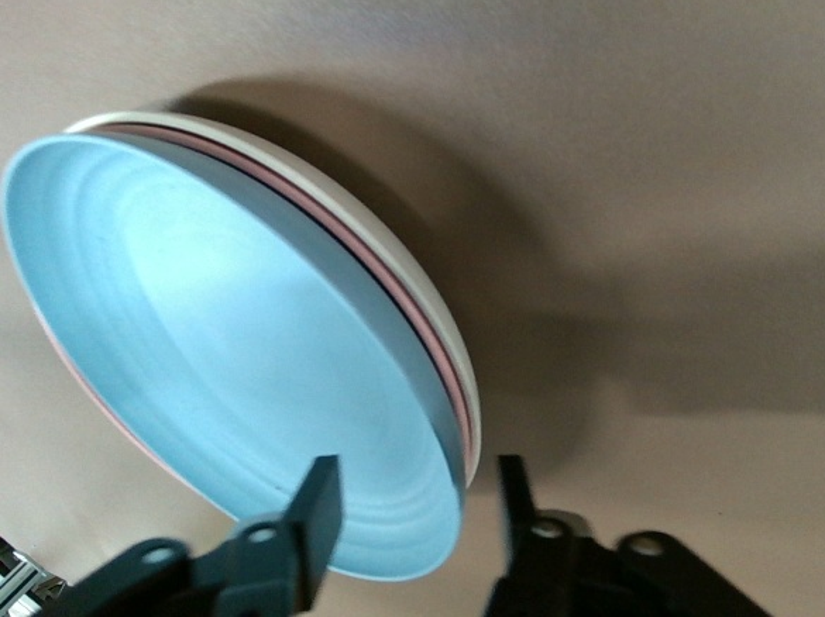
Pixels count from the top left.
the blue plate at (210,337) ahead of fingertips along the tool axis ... 3 inches
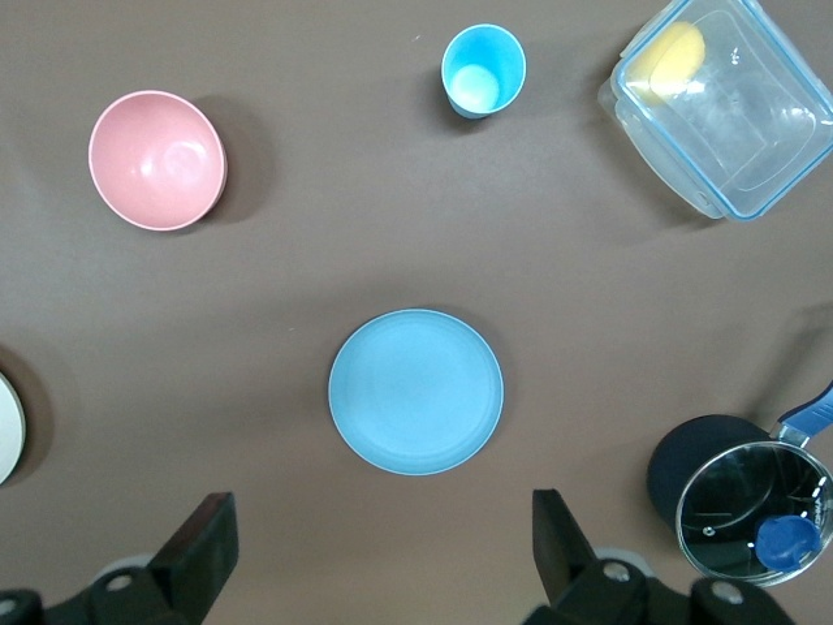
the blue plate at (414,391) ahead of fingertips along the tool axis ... 17 inches
